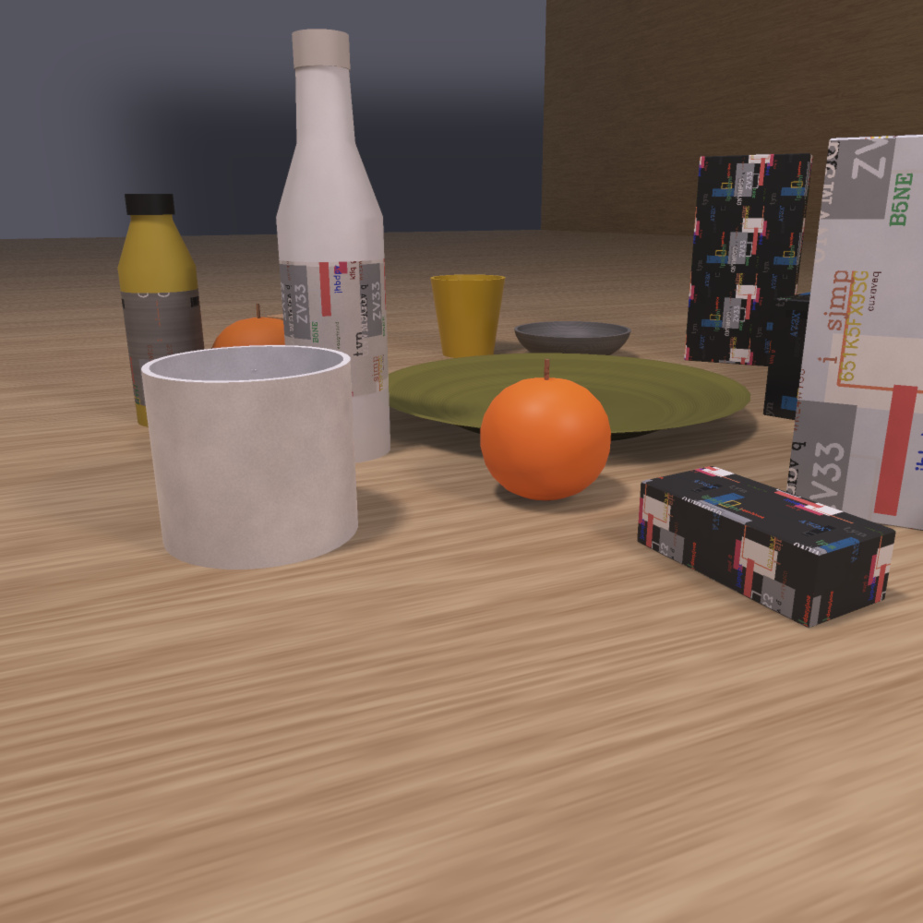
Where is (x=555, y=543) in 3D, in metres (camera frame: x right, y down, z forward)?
(0.042, 0.036, 0.359)

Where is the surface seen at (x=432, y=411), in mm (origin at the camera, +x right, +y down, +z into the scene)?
(-20, -35, 554)

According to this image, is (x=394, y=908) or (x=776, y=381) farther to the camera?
(x=776, y=381)

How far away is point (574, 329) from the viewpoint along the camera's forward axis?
837 mm

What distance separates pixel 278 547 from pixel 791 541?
0.199 meters

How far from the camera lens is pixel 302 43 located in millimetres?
419

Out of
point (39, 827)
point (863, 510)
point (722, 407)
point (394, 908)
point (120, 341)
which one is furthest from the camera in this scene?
point (120, 341)

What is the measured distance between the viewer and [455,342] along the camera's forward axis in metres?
0.795

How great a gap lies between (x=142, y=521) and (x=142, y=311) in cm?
19.8

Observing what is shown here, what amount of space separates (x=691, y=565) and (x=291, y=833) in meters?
0.198

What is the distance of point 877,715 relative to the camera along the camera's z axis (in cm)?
23.6

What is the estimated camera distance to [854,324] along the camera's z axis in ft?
1.179

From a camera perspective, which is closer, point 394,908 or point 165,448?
point 394,908

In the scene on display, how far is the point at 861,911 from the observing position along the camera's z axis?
0.559 ft

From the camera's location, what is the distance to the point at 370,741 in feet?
0.741

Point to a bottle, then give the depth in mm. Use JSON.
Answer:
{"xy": [157, 289], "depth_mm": 524}

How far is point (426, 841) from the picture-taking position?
0.190m

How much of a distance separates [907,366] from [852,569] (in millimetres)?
118
